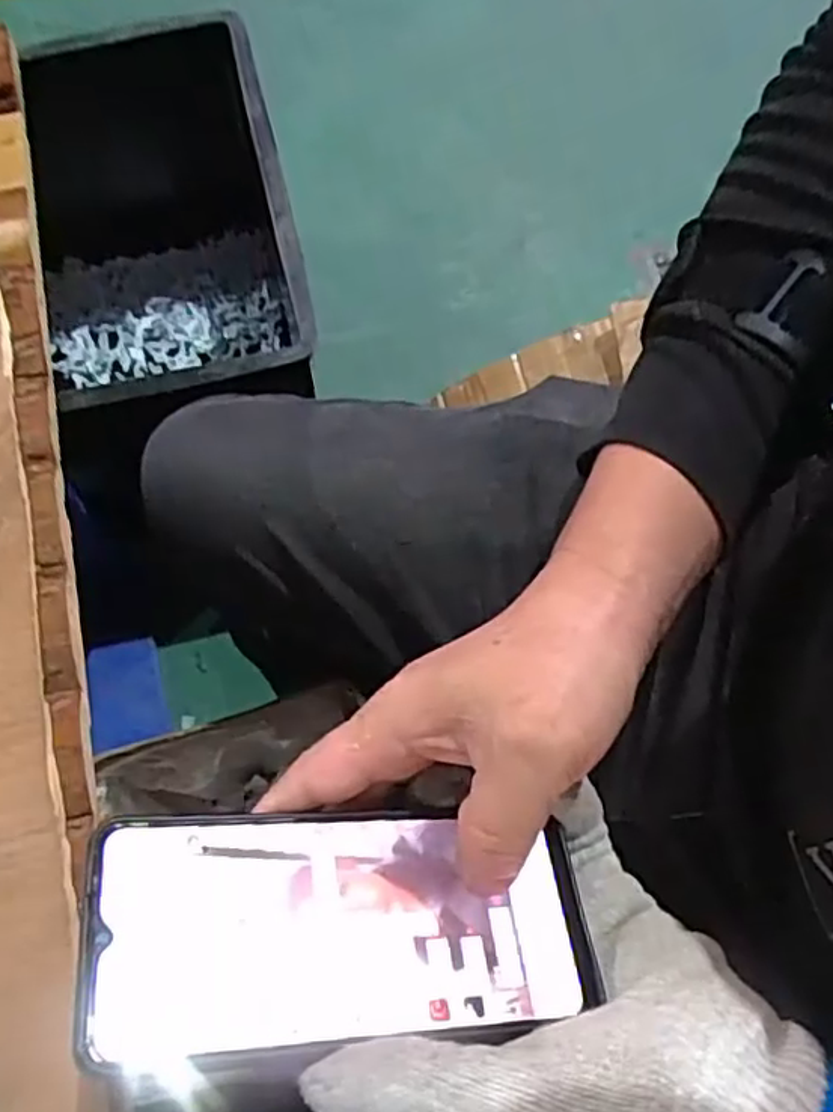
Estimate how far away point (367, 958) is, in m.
0.28
